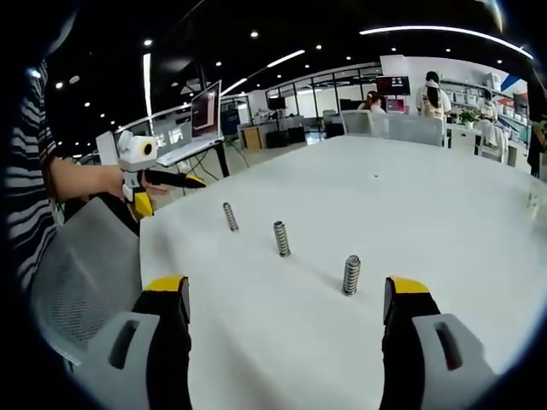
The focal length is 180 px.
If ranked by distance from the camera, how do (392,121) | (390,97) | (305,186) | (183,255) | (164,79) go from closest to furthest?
(183,255)
(305,186)
(392,121)
(390,97)
(164,79)

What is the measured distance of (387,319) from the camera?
0.07 m

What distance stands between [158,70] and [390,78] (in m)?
5.04

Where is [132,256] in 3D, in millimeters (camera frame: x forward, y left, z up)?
(302, 344, -126)

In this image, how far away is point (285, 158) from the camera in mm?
782

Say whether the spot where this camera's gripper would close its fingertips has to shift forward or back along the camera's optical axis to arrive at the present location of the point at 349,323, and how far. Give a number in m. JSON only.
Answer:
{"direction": "forward", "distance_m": 0.020}

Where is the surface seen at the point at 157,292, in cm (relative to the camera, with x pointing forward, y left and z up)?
(7.4, 6.7, -5.0)

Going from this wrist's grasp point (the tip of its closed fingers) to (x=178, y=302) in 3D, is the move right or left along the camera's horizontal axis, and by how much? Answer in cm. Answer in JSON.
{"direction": "left", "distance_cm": 5.6}

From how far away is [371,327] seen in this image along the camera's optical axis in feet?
0.44

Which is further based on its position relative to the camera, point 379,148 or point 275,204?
point 379,148

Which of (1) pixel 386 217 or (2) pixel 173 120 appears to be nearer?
(1) pixel 386 217

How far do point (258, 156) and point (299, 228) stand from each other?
14.233ft

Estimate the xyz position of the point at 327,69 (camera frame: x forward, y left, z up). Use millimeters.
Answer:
(4602, -1565, 4346)

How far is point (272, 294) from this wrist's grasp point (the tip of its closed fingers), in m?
0.09

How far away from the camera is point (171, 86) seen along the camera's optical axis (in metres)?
3.74

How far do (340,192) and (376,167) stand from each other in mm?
211

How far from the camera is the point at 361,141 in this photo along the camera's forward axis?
896 mm

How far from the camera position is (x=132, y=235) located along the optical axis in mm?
368

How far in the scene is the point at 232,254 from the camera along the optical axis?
11.08 inches

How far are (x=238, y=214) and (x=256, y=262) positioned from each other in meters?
0.17

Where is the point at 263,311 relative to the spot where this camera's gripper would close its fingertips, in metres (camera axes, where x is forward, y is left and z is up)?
(0.056, 0.023, -0.064)

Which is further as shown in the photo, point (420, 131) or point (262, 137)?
point (262, 137)

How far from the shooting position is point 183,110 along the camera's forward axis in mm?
4531

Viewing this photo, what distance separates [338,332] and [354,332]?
16 mm

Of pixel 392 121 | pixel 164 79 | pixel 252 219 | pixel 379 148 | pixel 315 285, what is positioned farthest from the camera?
pixel 164 79

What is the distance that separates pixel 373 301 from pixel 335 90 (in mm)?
6150

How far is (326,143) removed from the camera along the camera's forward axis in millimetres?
966
